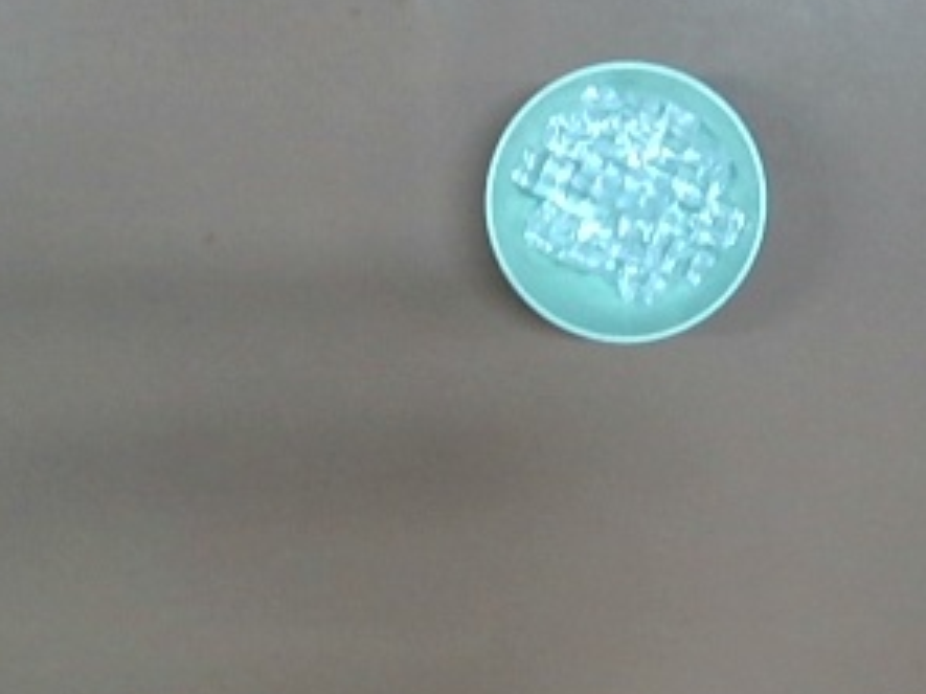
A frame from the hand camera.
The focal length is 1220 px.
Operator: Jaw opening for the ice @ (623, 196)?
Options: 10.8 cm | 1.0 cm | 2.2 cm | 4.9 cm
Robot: 10.8 cm
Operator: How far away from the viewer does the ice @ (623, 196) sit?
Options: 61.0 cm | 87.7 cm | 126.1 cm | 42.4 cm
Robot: 61.0 cm
